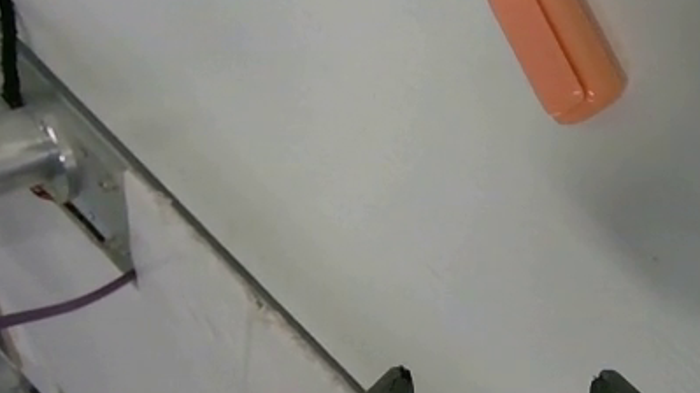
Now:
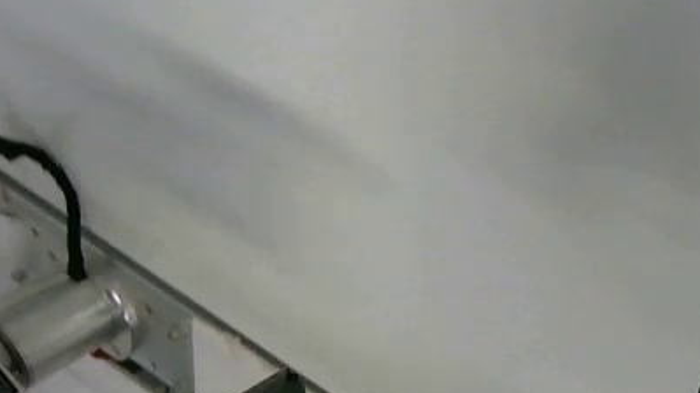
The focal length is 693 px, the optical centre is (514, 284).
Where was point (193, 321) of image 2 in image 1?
[126, 174]
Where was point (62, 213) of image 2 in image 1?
[1, 30]
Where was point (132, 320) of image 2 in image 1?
[69, 162]
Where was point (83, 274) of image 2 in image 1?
[19, 101]
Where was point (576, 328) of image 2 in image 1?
[504, 252]
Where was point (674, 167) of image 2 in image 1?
[638, 53]
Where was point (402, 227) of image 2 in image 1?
[326, 93]
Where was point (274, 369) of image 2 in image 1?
[203, 242]
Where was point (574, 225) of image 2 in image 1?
[512, 118]
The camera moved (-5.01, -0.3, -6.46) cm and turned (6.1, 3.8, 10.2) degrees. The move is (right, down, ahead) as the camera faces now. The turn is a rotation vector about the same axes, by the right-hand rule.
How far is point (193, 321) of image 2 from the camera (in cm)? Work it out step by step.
Match in image 1: (126, 174)
Lens distortion: small
With the camera's turn undone = (126, 174) rotated by (-6.1, -3.8, -10.2) degrees = (59, 322)
Parallax in x = 59 - 193 = -134 px
Pixels from centre = 59 - 514 = -455 px
Depth = (focal length * move right - pixels from centre * move ahead) / parallax = (693 * (-5.01) - (-455) * (-6.46)) / (-134) = (-3471.93 - 2939.3) / (-134) = -6411.23 / (-134) = 47.8 cm
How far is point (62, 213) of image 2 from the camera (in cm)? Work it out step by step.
Match in image 1: (1, 30)
Lens distortion: too large to triangulate
Estimated depth ≈ 50.4 cm
